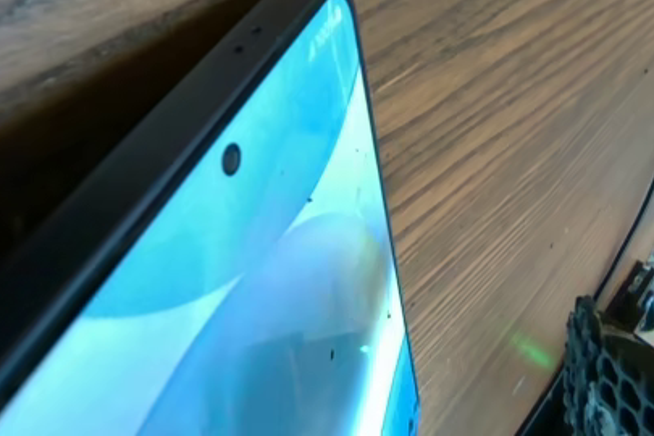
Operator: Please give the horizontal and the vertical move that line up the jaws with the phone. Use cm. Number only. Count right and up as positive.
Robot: [-2.4, 2.9]
